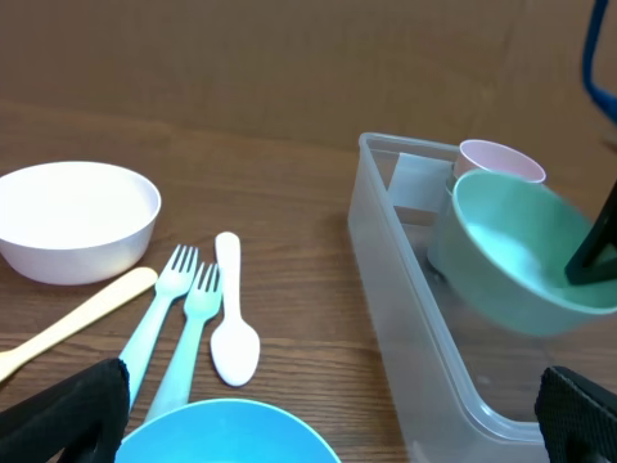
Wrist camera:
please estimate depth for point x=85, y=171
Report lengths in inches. About 14.3 in from the camera.
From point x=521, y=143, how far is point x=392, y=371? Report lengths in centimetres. Looks like 51.8 cm.
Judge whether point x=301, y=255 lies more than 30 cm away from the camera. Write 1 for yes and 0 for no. 1
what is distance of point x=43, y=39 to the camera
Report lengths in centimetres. 51.1 cm or so.
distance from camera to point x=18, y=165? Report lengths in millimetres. Looks like 433 mm.
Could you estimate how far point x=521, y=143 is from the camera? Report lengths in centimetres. Roughly 64.9 cm from the viewpoint.
